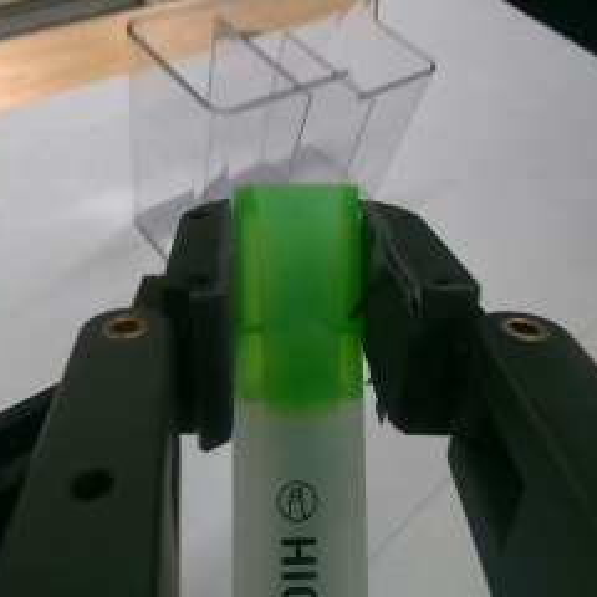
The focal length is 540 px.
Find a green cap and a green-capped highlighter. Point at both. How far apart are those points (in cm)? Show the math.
Green cap: at (297, 220), depth: about 9.8 cm
Green-capped highlighter: at (299, 558), depth: about 9.3 cm
Gap across the image: about 5.9 cm
Depth gap = 9.8 - 9.3 = 0.5 cm
Distance = sqrt(gap across the image^2 + depth gap^2) = sqrt(5.9^2 + 0.5^2) = 5.9 cm
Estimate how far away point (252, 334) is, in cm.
9.6
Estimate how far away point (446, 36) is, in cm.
45.1
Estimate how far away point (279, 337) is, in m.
0.096
